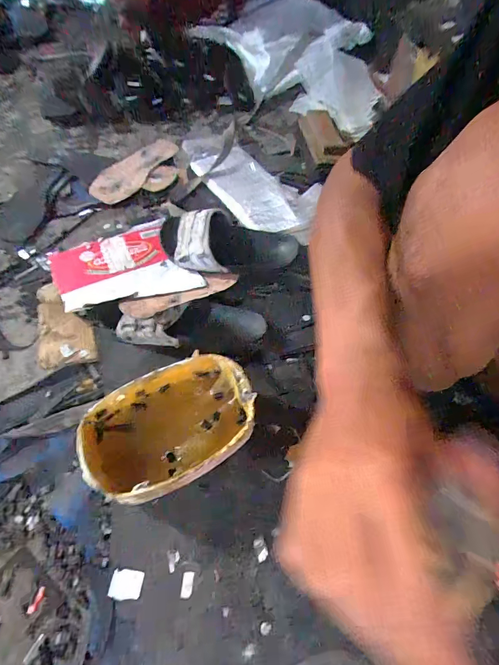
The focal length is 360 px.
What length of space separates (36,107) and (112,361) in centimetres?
68.8

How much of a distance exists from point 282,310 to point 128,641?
1.508 feet

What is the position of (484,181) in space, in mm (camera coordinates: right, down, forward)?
(142, -91, 214)

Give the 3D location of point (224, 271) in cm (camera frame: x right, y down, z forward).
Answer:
(-4.2, -10.5, 61.2)

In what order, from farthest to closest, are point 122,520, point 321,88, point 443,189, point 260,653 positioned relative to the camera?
point 321,88 → point 122,520 → point 260,653 → point 443,189

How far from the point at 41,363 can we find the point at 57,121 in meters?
0.649

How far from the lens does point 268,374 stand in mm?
540

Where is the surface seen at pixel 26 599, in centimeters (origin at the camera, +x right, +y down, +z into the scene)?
(-25.0, 30.0, 39.8)

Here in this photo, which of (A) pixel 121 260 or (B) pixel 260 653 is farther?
(A) pixel 121 260

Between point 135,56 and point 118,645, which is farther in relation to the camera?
point 135,56

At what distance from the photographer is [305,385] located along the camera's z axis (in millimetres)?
537

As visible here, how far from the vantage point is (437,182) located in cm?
22.1

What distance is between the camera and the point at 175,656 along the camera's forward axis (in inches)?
14.63

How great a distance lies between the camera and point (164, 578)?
406 mm

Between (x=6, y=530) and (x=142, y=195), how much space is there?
60.7 centimetres

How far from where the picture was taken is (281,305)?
58.9 centimetres

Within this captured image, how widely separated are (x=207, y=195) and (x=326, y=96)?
2.041 ft

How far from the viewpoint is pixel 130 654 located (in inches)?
14.76

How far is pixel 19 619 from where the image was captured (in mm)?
390

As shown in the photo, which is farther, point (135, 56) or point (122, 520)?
point (135, 56)

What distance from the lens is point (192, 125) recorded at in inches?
33.66

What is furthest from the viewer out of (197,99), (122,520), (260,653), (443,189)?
(197,99)

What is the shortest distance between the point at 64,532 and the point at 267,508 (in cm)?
24.9
